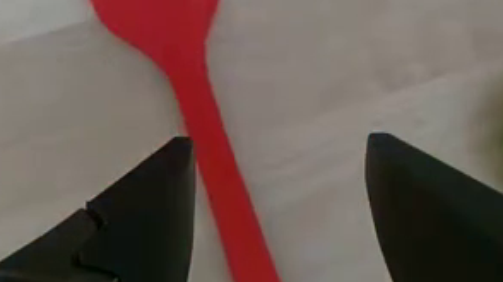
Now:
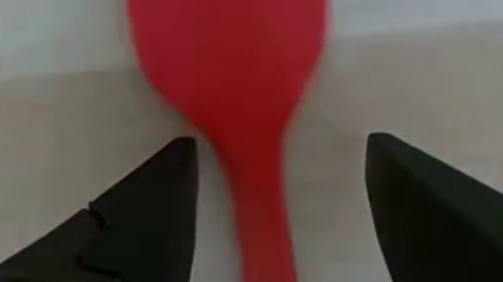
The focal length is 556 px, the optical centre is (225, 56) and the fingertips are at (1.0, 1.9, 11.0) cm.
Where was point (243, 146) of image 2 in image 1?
[177, 61]
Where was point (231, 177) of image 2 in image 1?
[172, 83]
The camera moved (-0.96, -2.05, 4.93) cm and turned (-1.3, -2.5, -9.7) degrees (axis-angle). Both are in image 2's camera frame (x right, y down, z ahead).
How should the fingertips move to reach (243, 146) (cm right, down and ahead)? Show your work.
Match in image 1: (177, 61)
Lens distortion: small
Without the rotation = (177, 61) rotated by (1.3, 2.5, 9.7) degrees = (202, 42)
Parallax in y = 42 − 146 = -104 px
Pixels from centre = 42 − 56 = -14 px
Depth = (focal length × move down − pixels from centre × move ahead) / parallax = (556 × (-2.05) − (-14) × 4.93) / (-104) = (-1139.8 − (-69.02)) / (-104) = -1070.78 / (-104) = 10.3 cm
Right of the camera = (x − centre x) × depth / focal length = (243 − 225) × 10.3 / 556 = 0.3 cm
Down from the camera = (y − centre y) × depth / focal length = (146 − 56) × 10.3 / 556 = 1.7 cm
Offset = (right, down, depth) − fingertips = (0.3, 1.7, 10.3) − (1.0, 1.9, 11.0) = (-0.7, -0.2, -0.7) cm
Would closing now pinch that exact spot? yes
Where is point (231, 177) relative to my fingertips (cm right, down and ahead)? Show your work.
Match in image 1: (172, 83)
Lens distortion: small
Without the rotation = (172, 83) rotated by (1.3, 2.5, 9.7) degrees = (194, 63)
Parallax in y = 63 − 177 = -114 px
Pixels from centre = 63 − 56 = 7 px
Depth = (focal length × move down − pixels from centre × move ahead) / parallax = (556 × (-2.05) − 7 × 4.93) / (-114) = (-1139.8 − 34.51) / (-114) = -1174.31 / (-114) = 10.3 cm
Right of the camera = (x − centre x) × depth / focal length = (231 − 225) × 10.3 / 556 = 0.1 cm
Down from the camera = (y − centre y) × depth / focal length = (177 − 56) × 10.3 / 556 = 2.2 cm
Offset = (right, down, depth) − fingertips = (0.1, 2.2, 10.3) − (1.0, 1.9, 11.0) = (-0.9, 0.3, -0.7) cm
Would closing now pinch that exact spot? yes
